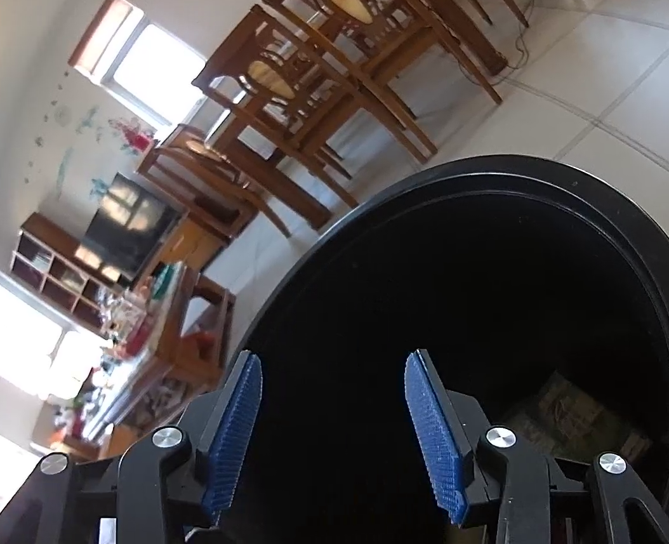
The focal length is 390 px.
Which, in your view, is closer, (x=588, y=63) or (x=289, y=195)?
(x=588, y=63)

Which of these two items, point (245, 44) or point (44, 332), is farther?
point (44, 332)

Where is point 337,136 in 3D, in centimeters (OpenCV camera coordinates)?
(2.3, -98.7, 274.5)

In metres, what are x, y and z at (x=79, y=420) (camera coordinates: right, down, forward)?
(-2.153, 1.260, 2.640)

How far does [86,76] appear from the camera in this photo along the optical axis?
2.78 meters

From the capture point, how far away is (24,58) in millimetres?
2305

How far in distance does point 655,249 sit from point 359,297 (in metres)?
0.18

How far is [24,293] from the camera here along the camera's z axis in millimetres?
3573

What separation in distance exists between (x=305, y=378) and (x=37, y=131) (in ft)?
14.20

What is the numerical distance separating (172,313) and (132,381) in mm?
448

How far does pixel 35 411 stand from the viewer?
113.92 inches

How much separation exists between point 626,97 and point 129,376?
2.59 meters

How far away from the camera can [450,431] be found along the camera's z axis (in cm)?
8.2

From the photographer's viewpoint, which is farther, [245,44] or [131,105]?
[131,105]

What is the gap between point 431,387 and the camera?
100 millimetres

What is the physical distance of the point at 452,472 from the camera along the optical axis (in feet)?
0.24

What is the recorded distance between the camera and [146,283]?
91.84 inches

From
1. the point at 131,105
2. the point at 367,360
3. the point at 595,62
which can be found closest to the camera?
the point at 367,360

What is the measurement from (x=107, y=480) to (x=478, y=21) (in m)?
2.76

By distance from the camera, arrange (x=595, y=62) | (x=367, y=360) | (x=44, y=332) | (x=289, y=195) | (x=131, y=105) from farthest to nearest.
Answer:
(x=44, y=332), (x=131, y=105), (x=289, y=195), (x=595, y=62), (x=367, y=360)

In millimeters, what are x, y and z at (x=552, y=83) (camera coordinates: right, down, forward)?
(874, -750, 1264)

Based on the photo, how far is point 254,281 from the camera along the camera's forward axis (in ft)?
7.93

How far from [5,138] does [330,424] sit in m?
4.65
